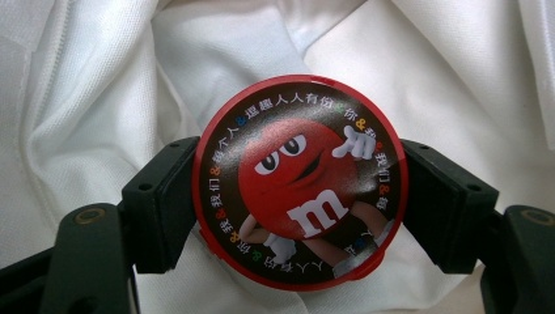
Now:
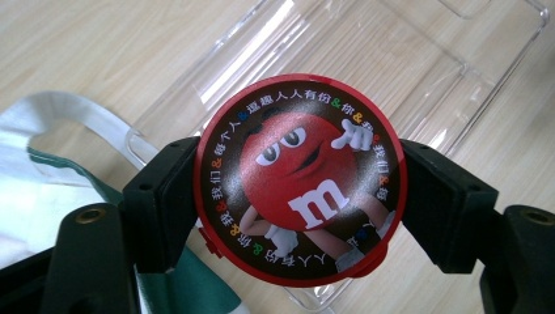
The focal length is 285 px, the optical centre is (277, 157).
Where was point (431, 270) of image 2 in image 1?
out of view
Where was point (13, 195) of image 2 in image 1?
out of view
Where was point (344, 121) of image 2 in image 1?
moved
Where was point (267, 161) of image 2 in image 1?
moved
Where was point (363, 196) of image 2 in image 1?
moved
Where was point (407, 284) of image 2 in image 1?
out of view
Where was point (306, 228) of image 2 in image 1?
moved
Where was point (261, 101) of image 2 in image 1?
moved
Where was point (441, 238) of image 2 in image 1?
on the gripper
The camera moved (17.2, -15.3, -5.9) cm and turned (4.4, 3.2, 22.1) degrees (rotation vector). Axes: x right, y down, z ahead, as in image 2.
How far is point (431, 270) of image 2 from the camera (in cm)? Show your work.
Same point in image 1: out of view, so can't triangulate
Depth: about 24.4 cm
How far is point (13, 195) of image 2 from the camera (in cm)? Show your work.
Same point in image 1: out of view, so can't triangulate
Depth: about 19.9 cm
